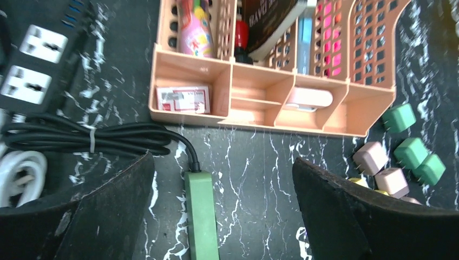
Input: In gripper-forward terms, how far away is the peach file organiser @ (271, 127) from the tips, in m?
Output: 0.127m
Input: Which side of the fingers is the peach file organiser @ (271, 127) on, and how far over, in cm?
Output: right: 6.5cm
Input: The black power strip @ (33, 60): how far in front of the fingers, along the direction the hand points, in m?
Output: 0.136m
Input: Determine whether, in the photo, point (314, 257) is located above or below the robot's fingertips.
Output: below
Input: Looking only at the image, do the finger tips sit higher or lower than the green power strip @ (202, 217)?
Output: higher
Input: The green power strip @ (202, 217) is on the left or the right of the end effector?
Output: left
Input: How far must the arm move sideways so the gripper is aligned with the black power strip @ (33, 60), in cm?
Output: left: 20.4cm
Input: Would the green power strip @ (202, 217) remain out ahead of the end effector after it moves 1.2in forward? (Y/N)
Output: N
